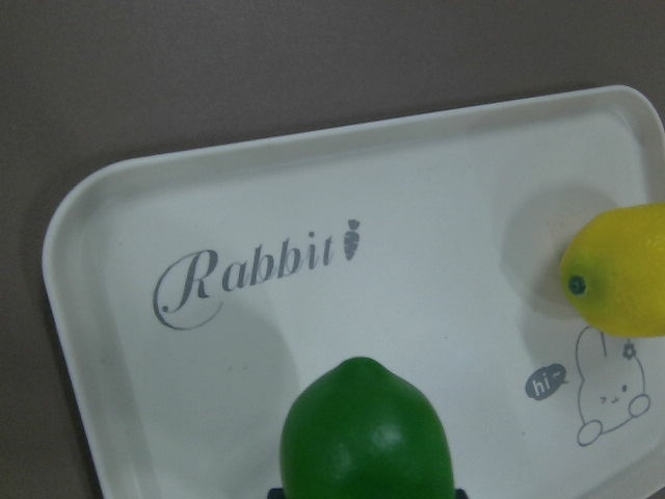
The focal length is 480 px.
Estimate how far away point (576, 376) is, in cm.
25.7
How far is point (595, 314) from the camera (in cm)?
22.1
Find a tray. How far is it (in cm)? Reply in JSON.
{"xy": [416, 207], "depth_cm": 21.8}
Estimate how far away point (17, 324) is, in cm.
15.9
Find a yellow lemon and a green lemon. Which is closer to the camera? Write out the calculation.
Yellow lemon: pixel (621, 273), depth ≈ 20.8 cm
Green lemon: pixel (364, 430), depth ≈ 12.8 cm
Compare the depths: 12.8 < 20.8
Answer: green lemon
